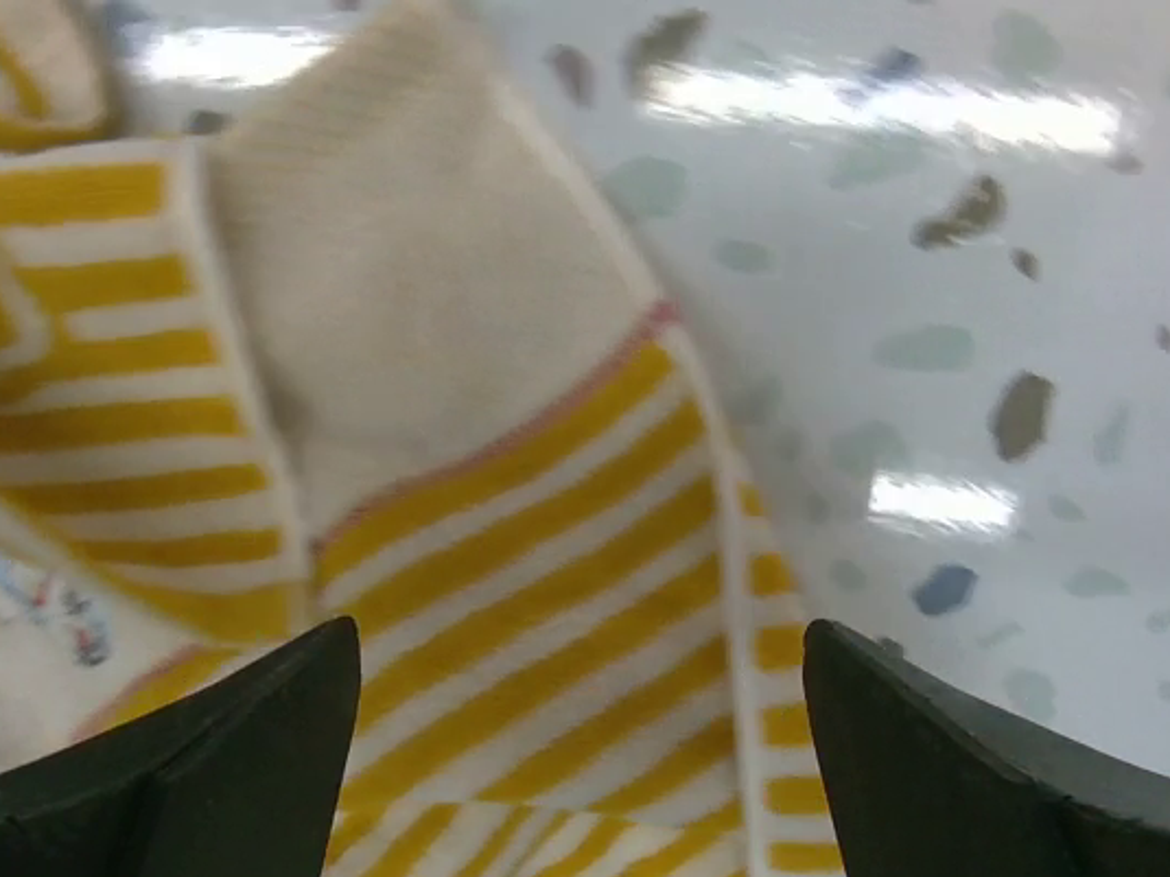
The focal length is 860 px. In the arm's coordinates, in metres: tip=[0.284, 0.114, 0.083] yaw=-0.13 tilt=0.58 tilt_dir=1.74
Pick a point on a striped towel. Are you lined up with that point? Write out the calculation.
Striped towel: at (340, 355)
Spot straight below the gripper: (628, 540)
Gap right in the picture ≈ -0.066 m
Gap up in the picture ≈ 0.042 m
Picture right, in the arm's axes = (cos(yaw), sin(yaw)) = (cos(-0.13), sin(-0.13)) = (0.992, -0.130)
Picture up, in the arm's axes = (-sin(yaw), cos(yaw)) = (0.130, 0.992)
Move = gap right × picture right + gap up × picture up = -0.066 × (0.992, -0.130) + 0.042 × (0.130, 0.992) = (-0.060, 0.050) m
Target = tip + move = (0.284, 0.114) + (-0.060, 0.050) = (0.224, 0.164) m
Distance to move = √((-0.060)² + 0.050²) = 0.078 m
Lined up (within 0.02 m)? 0.078 ≥ 0.02, so no
